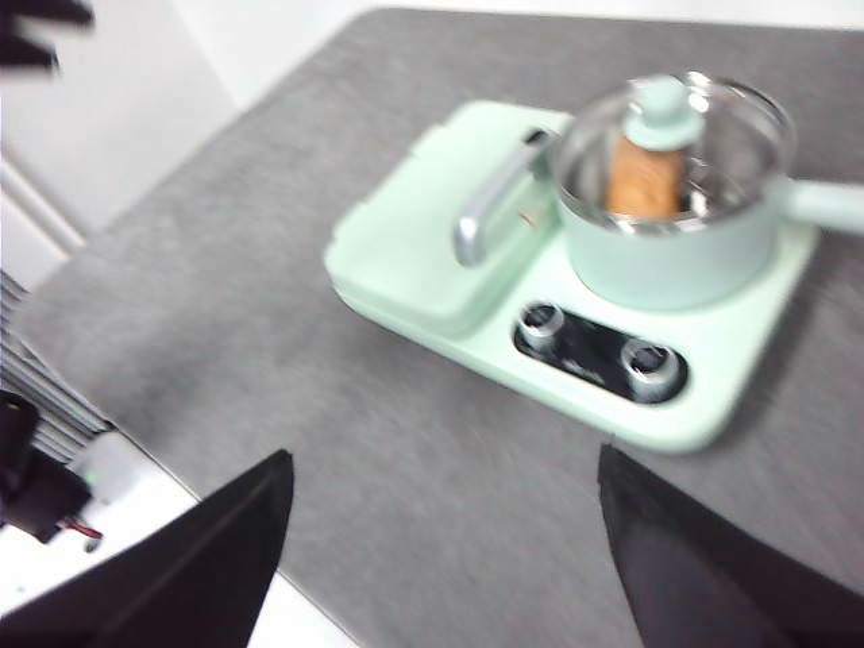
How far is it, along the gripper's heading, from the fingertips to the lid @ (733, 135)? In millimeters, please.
348 mm.

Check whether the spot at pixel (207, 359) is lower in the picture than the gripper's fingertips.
No.

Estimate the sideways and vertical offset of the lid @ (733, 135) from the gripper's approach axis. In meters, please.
Right: 0.206 m, up: 0.038 m.

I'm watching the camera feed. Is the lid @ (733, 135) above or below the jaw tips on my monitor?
Above.

